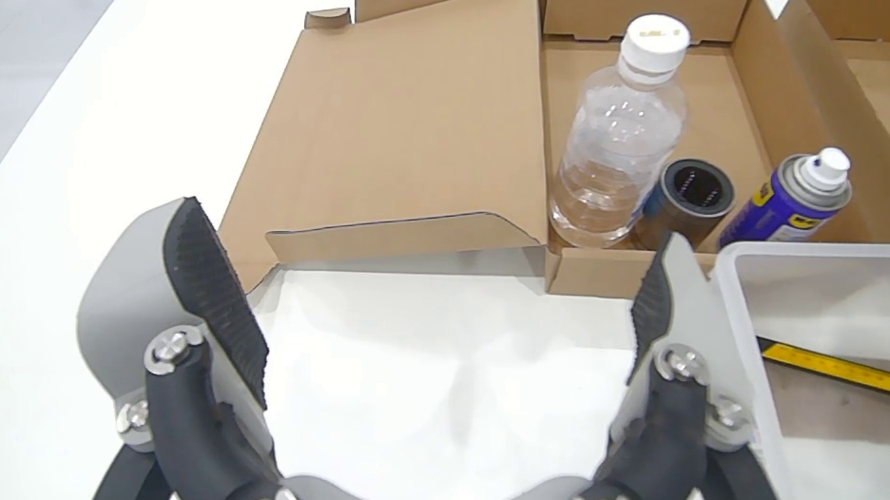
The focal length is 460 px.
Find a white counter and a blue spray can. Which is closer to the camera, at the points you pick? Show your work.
White counter: pixel (17, 245), depth ≈ 39.3 cm
Blue spray can: pixel (791, 197), depth ≈ 27.8 cm
Compare the depths: 27.8 < 39.3
Closer to the camera: blue spray can
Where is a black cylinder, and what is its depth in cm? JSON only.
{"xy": [694, 191], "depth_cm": 32.3}
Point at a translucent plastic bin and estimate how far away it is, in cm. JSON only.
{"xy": [744, 320], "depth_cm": 23.5}
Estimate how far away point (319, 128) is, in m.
0.429
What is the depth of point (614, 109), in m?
0.258
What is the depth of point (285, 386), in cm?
32.0
